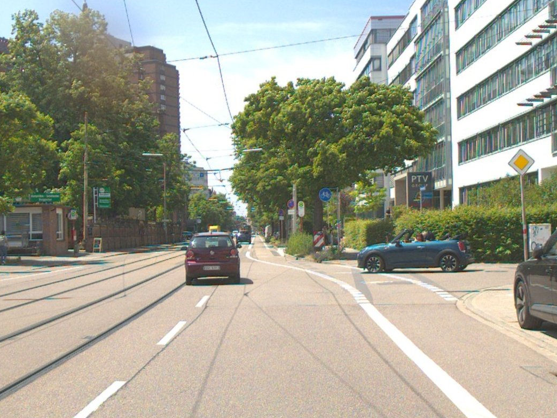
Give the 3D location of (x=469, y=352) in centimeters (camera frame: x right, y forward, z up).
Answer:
(254, 1149, -182)

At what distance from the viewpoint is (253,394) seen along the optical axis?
8346 mm

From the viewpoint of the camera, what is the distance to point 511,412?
7.62 metres

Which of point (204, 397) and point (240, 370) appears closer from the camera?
point (204, 397)

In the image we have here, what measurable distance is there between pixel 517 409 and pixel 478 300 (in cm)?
1111

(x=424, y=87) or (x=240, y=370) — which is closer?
(x=240, y=370)

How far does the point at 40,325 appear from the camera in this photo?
1528cm

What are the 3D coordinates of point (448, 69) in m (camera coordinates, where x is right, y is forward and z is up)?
(12.71, 65.01, 9.94)

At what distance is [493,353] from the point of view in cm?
1149

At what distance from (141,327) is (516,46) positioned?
3653 centimetres

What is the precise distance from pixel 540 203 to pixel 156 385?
29.3 meters

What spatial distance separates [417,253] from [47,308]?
13530 millimetres

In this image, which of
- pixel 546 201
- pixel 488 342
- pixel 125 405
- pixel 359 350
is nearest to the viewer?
pixel 125 405

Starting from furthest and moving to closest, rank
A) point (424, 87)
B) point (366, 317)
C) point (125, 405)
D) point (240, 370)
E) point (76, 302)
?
point (424, 87) → point (76, 302) → point (366, 317) → point (240, 370) → point (125, 405)

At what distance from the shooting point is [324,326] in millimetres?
14475

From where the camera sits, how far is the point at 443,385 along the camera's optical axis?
902 centimetres

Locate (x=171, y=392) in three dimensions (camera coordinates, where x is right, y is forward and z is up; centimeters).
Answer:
(-107, 848, -173)

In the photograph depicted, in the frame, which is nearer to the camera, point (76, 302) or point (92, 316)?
point (92, 316)

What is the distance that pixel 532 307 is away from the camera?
13.5 meters

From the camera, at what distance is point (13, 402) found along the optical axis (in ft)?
26.4

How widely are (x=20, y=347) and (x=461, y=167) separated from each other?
52526 mm

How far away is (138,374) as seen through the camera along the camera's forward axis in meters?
9.60

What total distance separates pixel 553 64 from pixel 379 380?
3719 cm
